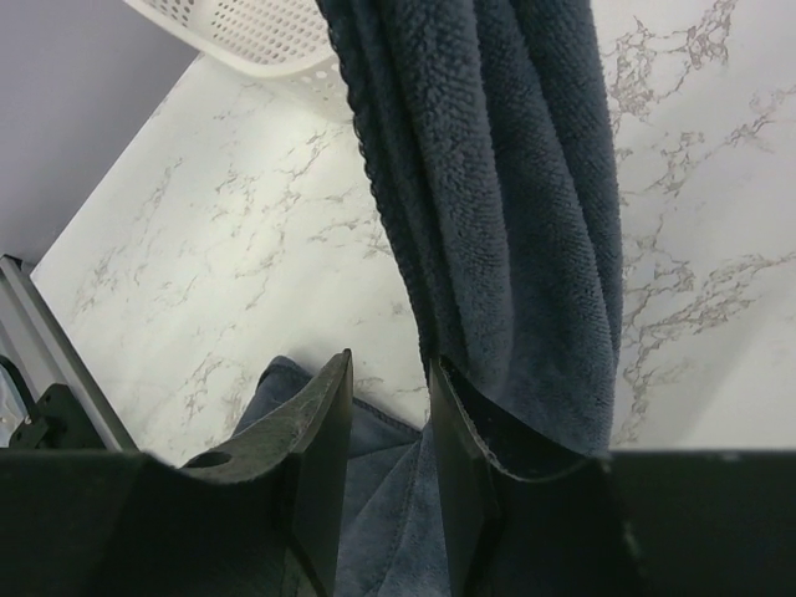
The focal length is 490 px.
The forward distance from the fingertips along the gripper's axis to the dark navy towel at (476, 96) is 2 centimeters.
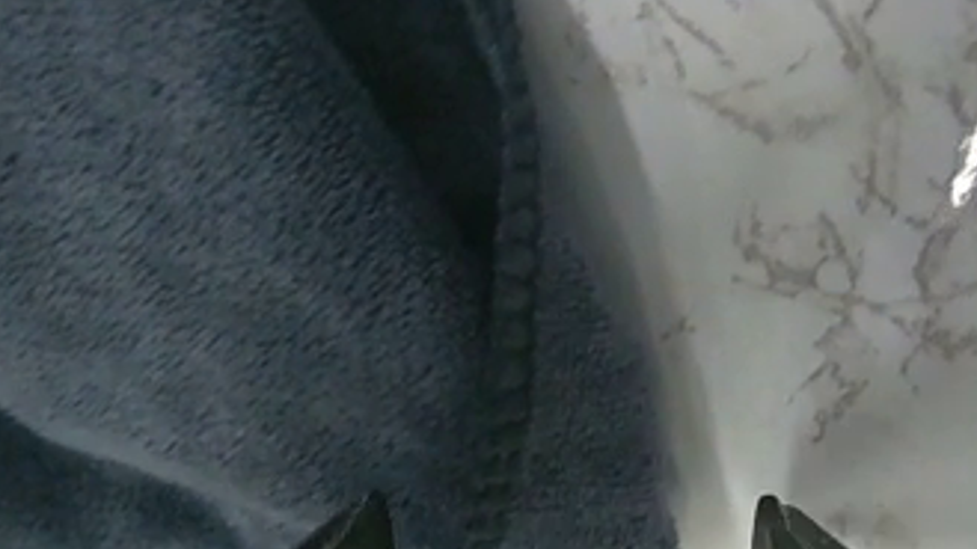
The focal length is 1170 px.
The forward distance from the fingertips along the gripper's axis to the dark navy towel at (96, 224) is 2 centimeters.
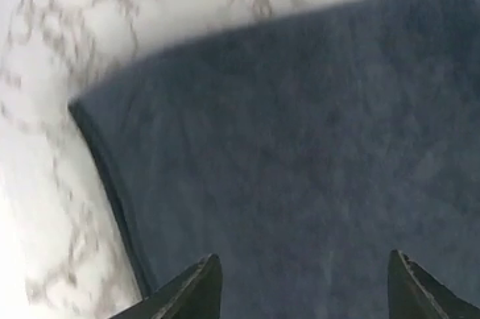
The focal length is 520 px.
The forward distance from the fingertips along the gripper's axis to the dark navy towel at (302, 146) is 14 centimeters.
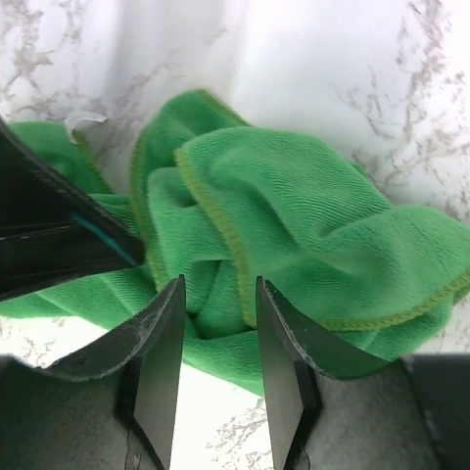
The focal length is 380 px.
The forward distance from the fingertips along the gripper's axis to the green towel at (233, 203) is 4 centimeters.
